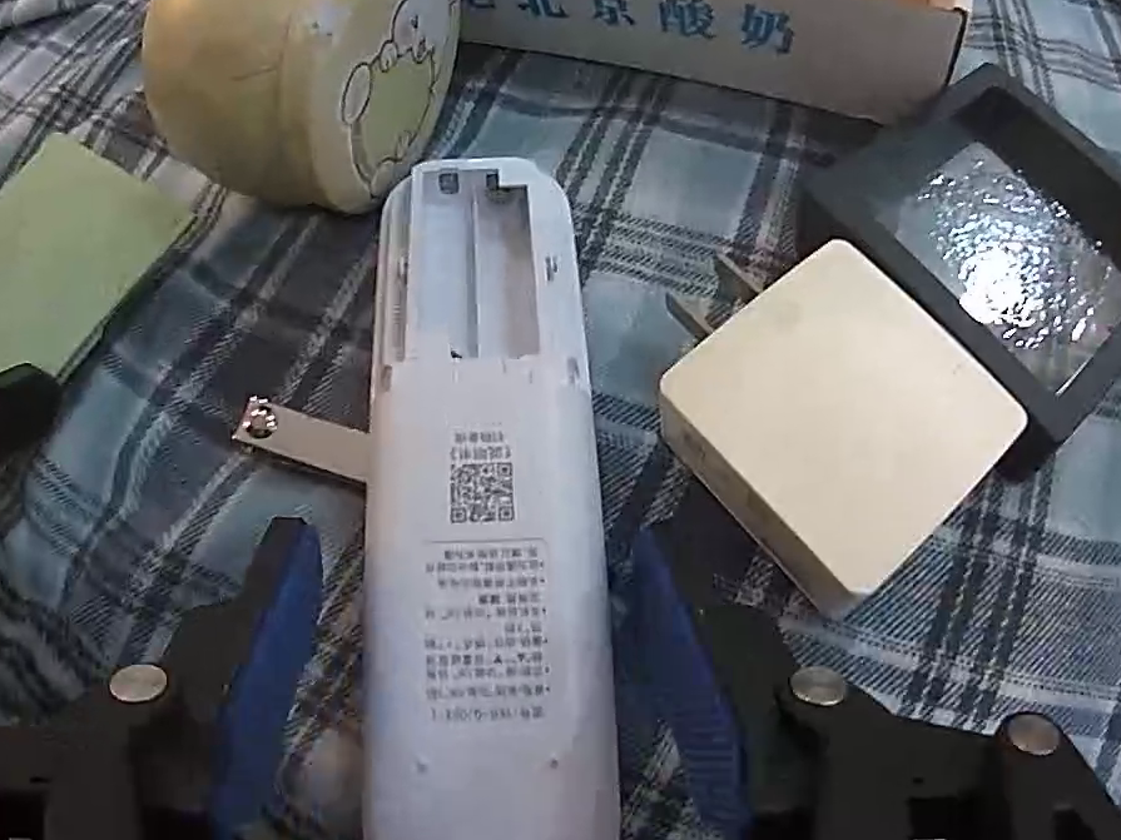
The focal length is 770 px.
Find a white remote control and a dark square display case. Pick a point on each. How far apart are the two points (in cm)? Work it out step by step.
White remote control: at (485, 555), depth ≈ 11.4 cm
Dark square display case: at (1005, 267), depth ≈ 13.3 cm
Difference in the image plane ≈ 12.0 cm
Depth difference = 13.3 - 11.4 = 1.9 cm
Straight-line distance = sqrt(difference in the image plane^2 + depth difference^2) = sqrt(12.0^2 + 1.9^2) = 12.1 cm
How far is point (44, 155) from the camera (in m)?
0.194
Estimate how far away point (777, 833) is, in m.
0.061
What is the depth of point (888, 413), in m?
0.107
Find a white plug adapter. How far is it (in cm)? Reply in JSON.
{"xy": [842, 423], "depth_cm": 10.9}
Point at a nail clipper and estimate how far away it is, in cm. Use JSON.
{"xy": [302, 437], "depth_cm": 14.7}
